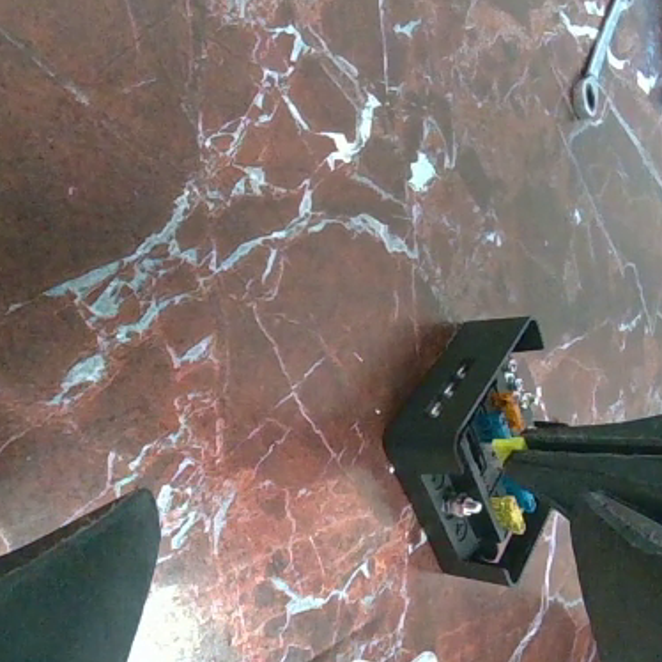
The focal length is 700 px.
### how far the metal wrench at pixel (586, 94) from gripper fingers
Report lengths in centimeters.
Measured from the fingertips, the metal wrench at pixel (586, 94) is 36.7 centimeters away.

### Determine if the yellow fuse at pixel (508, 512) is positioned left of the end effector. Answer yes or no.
No

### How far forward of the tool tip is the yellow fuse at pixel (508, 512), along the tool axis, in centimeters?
Moving straight along its axis, the tool tip reaches the level of the yellow fuse at pixel (508, 512) after 7.1 centimeters.

